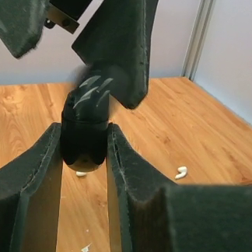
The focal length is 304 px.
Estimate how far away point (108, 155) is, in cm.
11.1
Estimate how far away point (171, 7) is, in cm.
85.6
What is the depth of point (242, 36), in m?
0.772
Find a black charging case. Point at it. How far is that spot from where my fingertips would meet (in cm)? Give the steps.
Where the fingertips would meet: pixel (85, 131), depth ≈ 14.9 cm
Black charging case: pixel (85, 124), depth ≈ 12.4 cm
Ahead = object depth - fingertip depth = 12.4 - 14.9 = -2.5 cm
Right of the fingertips ≈ 0.1 cm
Down from the fingertips ≈ -0.6 cm
Straight-line distance = sqrt(ahead^2 + right^2 + down^2) = sqrt((-2.5)^2 + 0.1^2 + (-0.6)^2) = 2.6 cm
